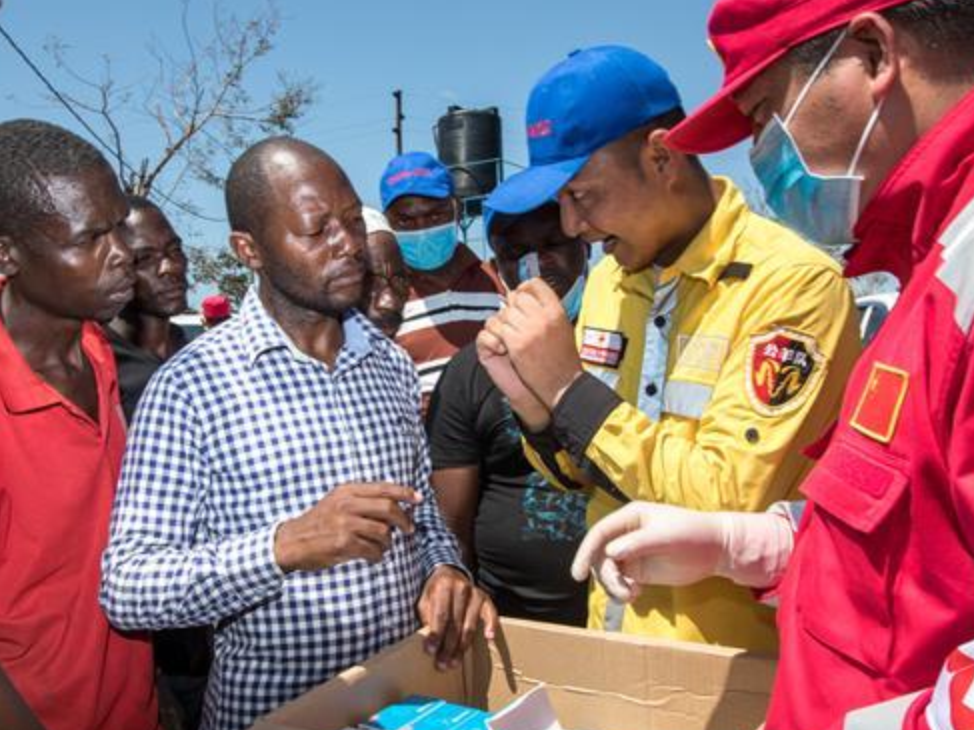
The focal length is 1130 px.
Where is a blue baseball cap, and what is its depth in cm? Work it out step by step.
Position in the image: (583, 119)
Endpoints: (485, 211), (647, 55)
Apparent size = sqrt((647 - 485)^2 + (211 - 55)^2) = 225 px
True size ≈ 24.8 cm
Distance from the camera = focal length * true size / apparent size = 1130 * 24.8 / 225 = 124.6 cm
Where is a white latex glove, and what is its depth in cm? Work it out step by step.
Position in the image: (683, 549)
Endpoints: (577, 553), (793, 543)
Apparent size = sqrt((793 - 577)^2 + (553 - 543)^2) = 216 px
True size ≈ 19.9 cm
Distance from the camera = focal length * true size / apparent size = 1130 * 19.9 / 216 = 104.1 cm
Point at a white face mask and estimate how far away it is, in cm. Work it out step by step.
Position in the image: (805, 185)
Endpoints: (821, 247), (839, 33)
Apparent size = sqrt((839 - 821)^2 + (247 - 33)^2) = 215 px
True size ≈ 16.5 cm
Distance from the camera = focal length * true size / apparent size = 1130 * 16.5 / 215 = 86.7 cm
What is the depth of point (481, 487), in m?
1.658
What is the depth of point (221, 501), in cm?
116.6
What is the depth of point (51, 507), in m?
1.160
